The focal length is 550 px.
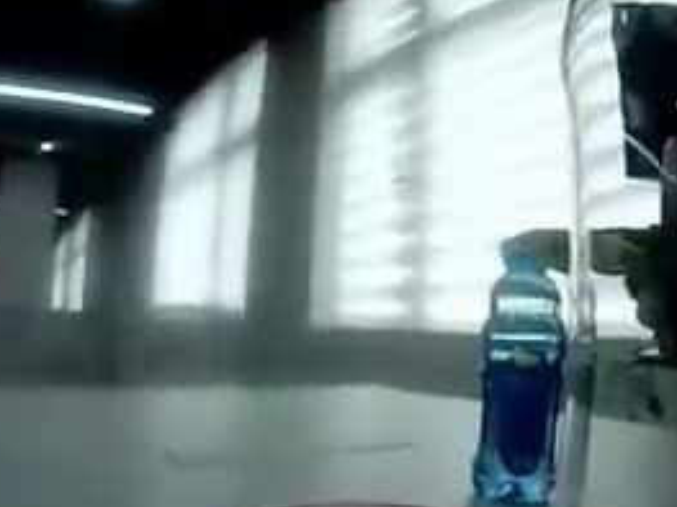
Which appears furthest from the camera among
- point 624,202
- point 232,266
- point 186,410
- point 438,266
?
point 232,266

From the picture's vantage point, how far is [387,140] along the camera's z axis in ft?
7.363

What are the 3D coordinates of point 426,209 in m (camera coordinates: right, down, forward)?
(0.320, -0.166, 1.995)

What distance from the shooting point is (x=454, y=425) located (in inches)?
31.27

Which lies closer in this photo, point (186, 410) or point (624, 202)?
point (186, 410)

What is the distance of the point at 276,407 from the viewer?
91.4cm

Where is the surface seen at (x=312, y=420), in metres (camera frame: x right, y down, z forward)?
(-0.040, 0.254, 0.804)

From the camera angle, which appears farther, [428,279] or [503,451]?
[428,279]

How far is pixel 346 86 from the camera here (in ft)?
8.399

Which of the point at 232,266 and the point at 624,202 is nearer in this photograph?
the point at 624,202

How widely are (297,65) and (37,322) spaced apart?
2.326 m

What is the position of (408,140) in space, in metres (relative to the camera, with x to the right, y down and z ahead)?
(0.272, -0.457, 2.136)

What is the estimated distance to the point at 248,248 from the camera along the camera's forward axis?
3036 millimetres

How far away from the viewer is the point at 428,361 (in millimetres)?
1852

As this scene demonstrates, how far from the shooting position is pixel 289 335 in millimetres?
2561

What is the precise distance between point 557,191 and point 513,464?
1.307m

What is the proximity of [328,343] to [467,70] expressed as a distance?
4.135ft

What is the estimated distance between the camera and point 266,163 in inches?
120.04

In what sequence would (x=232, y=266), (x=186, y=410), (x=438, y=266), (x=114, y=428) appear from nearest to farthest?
(x=114, y=428) < (x=186, y=410) < (x=438, y=266) < (x=232, y=266)

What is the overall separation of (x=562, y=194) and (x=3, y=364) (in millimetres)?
1517

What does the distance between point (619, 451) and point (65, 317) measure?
1.077 m

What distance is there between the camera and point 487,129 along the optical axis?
181.2 centimetres

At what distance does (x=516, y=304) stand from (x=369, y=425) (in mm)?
433
